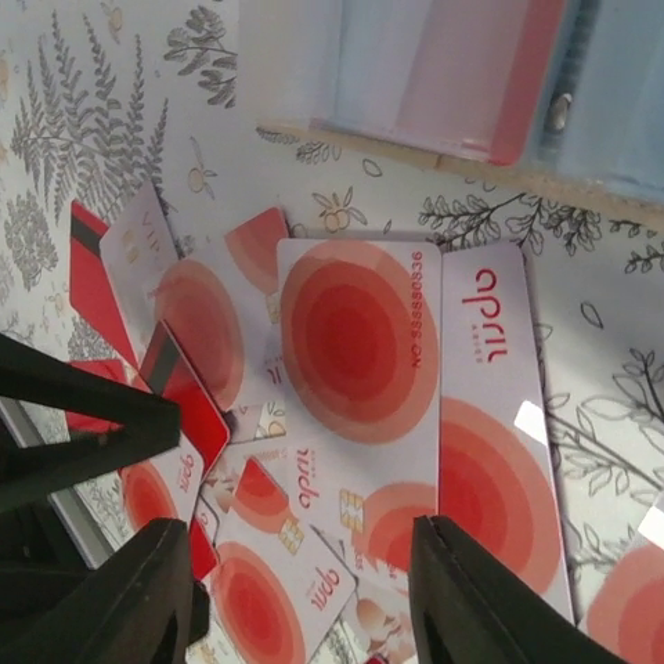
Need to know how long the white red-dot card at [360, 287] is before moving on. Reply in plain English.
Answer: Roughly 86 mm at its longest.
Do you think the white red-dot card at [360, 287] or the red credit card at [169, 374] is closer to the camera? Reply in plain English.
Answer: The white red-dot card is nearer the lens.
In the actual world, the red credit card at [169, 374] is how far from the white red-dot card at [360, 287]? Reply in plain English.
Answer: I'd say 102 mm.
